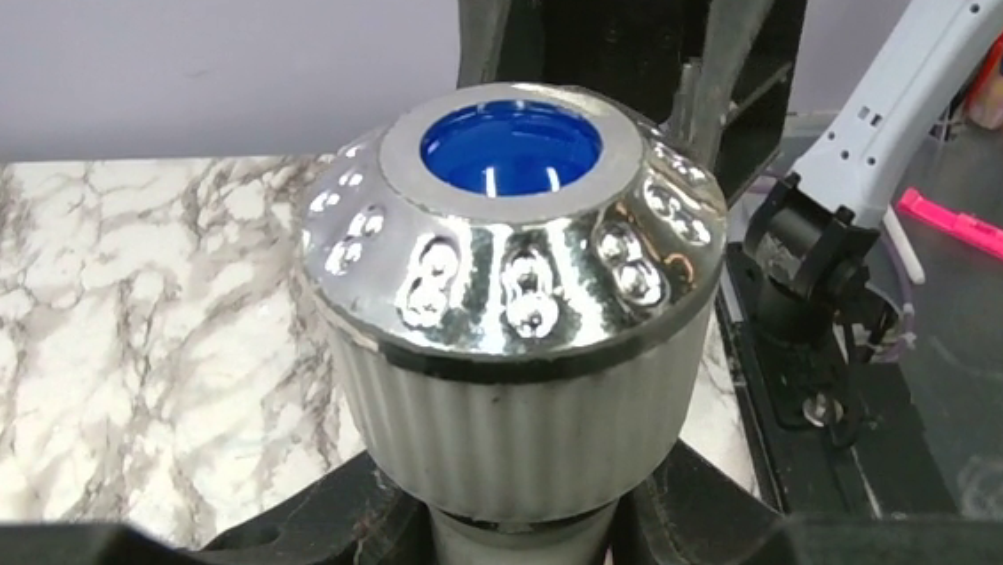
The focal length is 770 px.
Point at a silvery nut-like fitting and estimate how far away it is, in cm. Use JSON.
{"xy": [512, 240], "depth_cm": 5.6}
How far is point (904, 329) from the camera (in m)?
0.66
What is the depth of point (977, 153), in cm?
82.6
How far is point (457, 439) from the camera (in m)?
0.06
